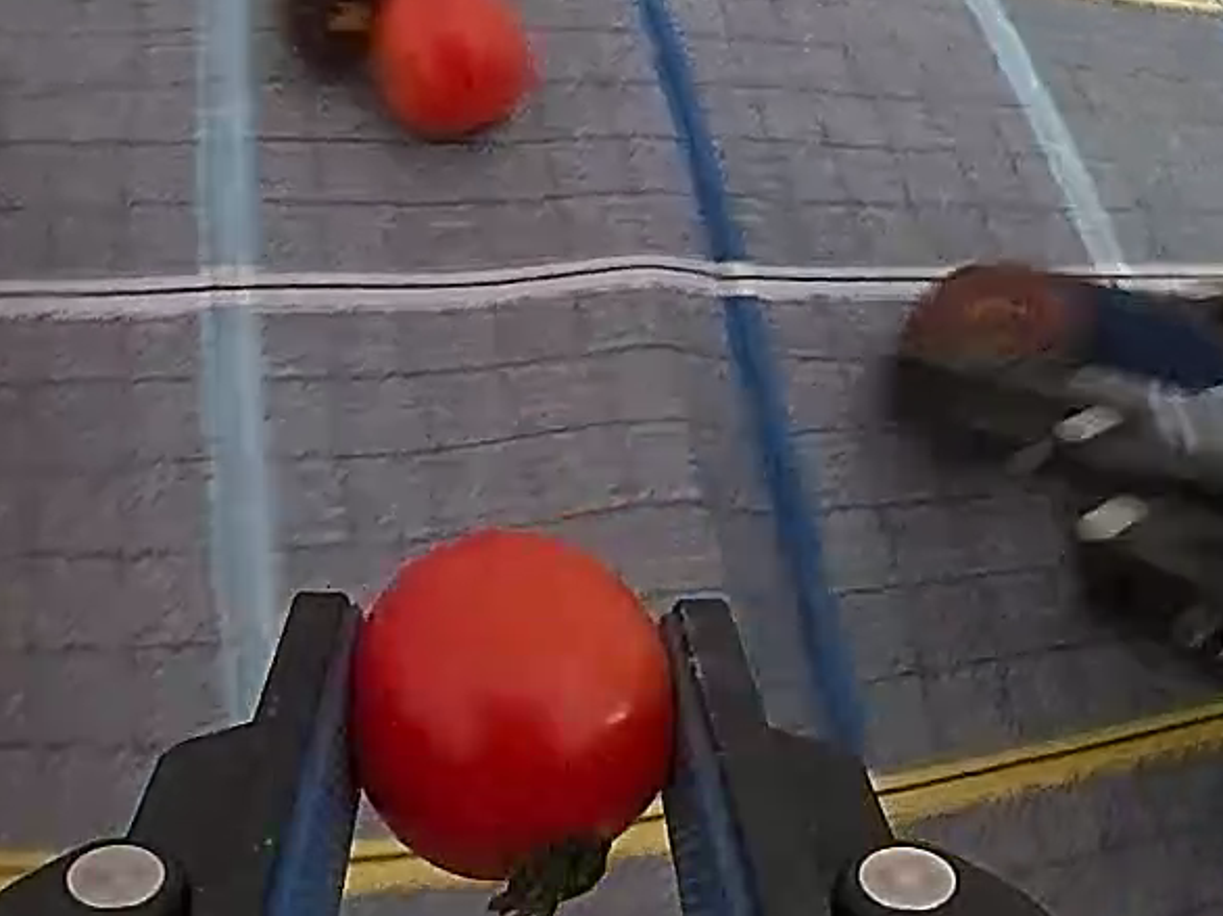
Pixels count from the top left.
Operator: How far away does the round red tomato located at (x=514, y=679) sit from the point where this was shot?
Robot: about 9.9 centimetres
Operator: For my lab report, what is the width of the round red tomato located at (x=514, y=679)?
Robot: about 2.9 centimetres
